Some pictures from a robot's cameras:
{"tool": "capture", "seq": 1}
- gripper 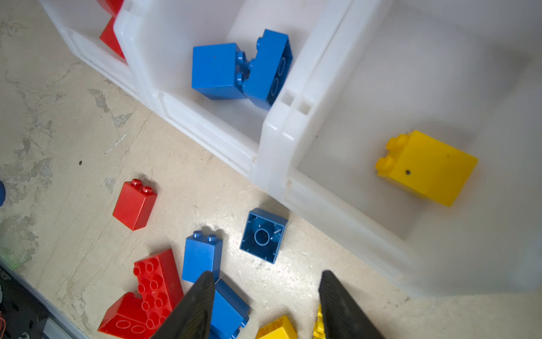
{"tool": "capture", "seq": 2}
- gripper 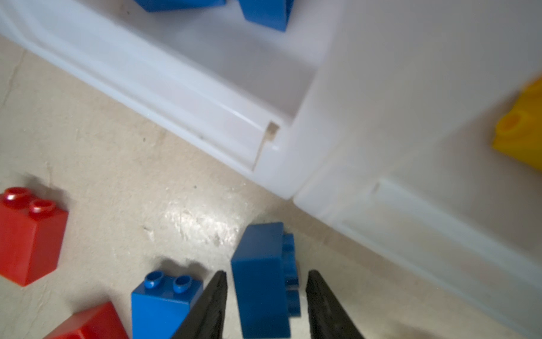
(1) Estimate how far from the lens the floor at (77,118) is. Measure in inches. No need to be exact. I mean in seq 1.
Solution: 10
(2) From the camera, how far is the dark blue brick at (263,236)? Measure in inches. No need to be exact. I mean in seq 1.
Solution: 7
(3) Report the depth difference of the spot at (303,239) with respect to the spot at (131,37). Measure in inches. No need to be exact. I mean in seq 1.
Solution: 2
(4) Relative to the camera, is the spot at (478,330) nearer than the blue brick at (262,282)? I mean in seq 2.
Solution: No.
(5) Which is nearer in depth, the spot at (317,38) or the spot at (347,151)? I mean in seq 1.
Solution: spot at (317,38)
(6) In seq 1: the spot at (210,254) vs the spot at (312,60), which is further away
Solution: spot at (210,254)
